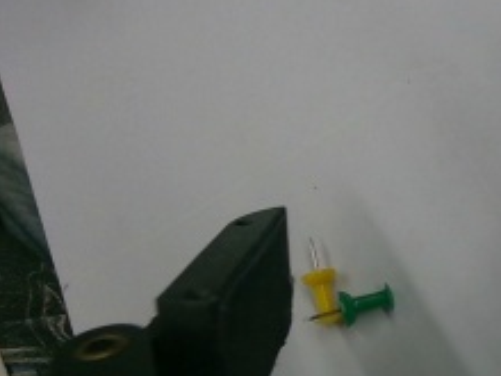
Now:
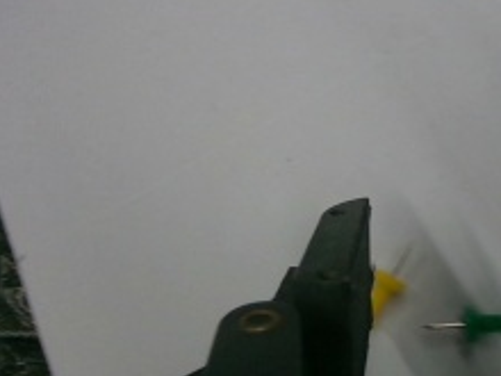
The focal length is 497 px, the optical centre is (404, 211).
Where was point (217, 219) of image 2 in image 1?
hidden
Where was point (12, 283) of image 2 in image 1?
[55, 311]
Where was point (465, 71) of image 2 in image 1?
[485, 96]
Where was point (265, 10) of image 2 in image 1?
[291, 44]
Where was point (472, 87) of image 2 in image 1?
[492, 111]
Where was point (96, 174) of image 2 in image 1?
[133, 205]
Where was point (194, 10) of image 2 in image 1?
[225, 47]
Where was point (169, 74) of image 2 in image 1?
[201, 108]
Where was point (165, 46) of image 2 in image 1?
[197, 82]
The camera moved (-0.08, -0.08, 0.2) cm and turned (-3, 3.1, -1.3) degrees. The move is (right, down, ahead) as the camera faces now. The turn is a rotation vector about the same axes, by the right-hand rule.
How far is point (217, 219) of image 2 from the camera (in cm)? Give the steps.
In image 1: hidden, so can't triangulate
Depth ≈ 13.4 cm
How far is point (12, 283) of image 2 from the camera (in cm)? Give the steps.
In image 1: (55, 311)
Lens distortion: small
With the camera's turn undone = (55, 311) rotated by (3, -3.1, 1.3) degrees = (15, 279)
Disparity in y = 279 - 283 = -4 px, too small to triangulate
Depth ≈ 16.7 cm
